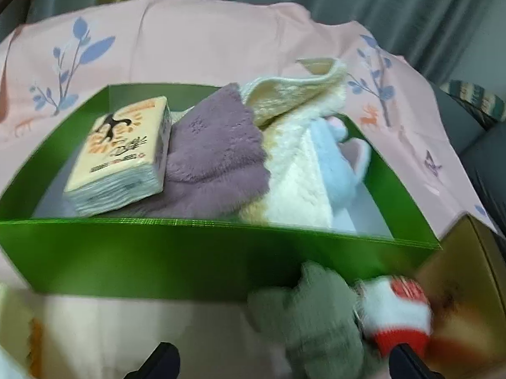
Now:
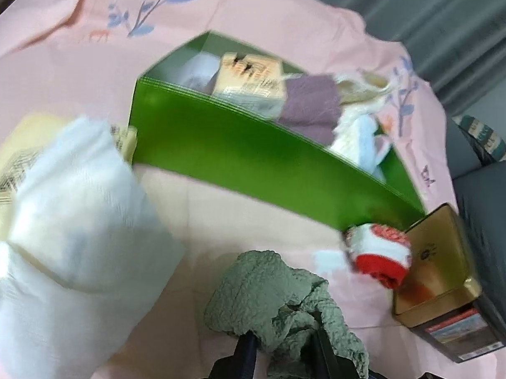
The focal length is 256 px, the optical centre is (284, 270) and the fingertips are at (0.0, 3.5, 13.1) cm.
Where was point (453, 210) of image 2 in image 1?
[475, 221]
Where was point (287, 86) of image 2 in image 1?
[170, 134]
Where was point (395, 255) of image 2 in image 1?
[413, 320]
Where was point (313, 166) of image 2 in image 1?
[230, 240]
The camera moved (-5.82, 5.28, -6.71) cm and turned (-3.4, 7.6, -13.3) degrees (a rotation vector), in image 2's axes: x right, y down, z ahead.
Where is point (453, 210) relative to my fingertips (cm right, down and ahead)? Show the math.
Same point in image 1: (475, 221)
Lens distortion: too large to triangulate
Depth by eye ~ 23.7 cm
Right of the camera ~ 19.1 cm
Down from the camera ~ -6.8 cm
Offset = (right, down, depth) - fingertips = (19.1, -6.8, 23.7) - (0.0, 3.5, 13.1) = (19.1, -10.3, 10.6) cm
Between the fingers? no
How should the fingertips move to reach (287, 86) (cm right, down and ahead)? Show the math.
Same point in image 1: (170, 134)
Lens distortion: too large to triangulate
Depth by eye ~ 16.7 cm
Right of the camera ~ 0.2 cm
Down from the camera ~ -14.8 cm
Offset = (right, down, depth) - fingertips = (0.2, -14.8, 16.7) - (0.0, 3.5, 13.1) = (0.2, -18.3, 3.6) cm
Between the fingers? no
